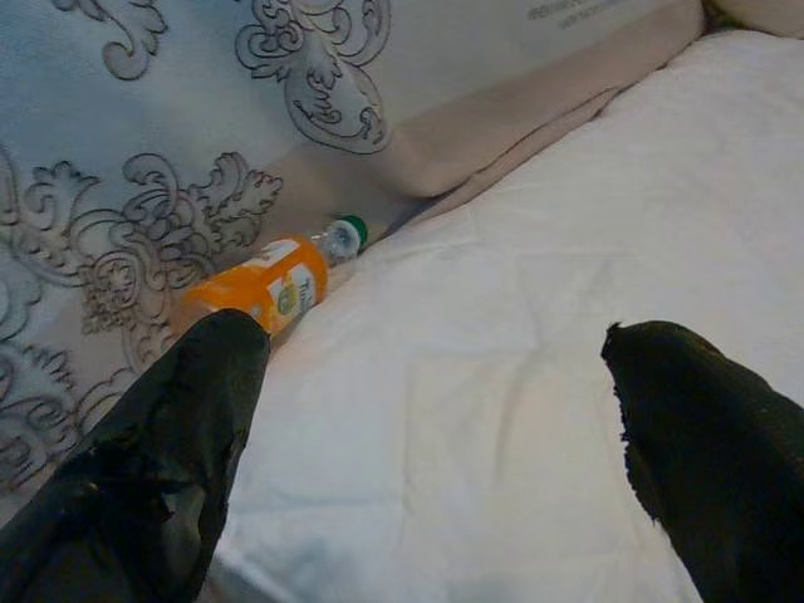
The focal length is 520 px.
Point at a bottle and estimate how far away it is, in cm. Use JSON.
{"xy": [280, 283], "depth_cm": 31.2}
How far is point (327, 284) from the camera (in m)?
0.361
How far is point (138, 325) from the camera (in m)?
0.261
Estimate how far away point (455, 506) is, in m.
0.263
